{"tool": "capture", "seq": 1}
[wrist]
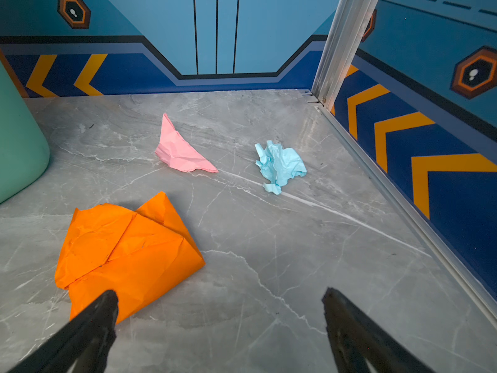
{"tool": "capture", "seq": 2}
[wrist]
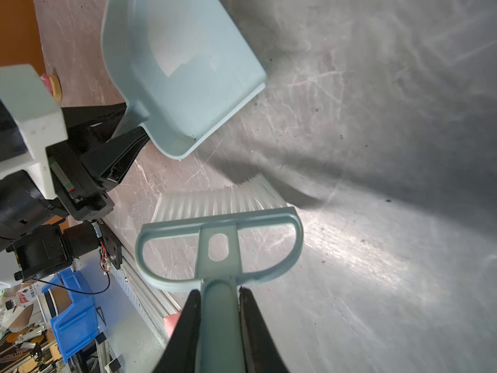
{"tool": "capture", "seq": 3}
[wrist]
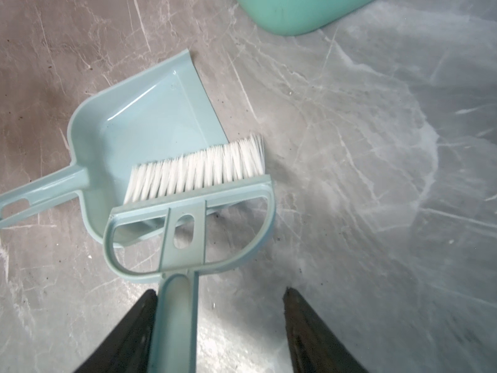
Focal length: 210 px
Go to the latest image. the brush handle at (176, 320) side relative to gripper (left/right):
Left
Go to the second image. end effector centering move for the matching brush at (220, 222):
Right by 0.1 in, up by 0.5 in
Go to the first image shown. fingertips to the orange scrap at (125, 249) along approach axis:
2.6 in
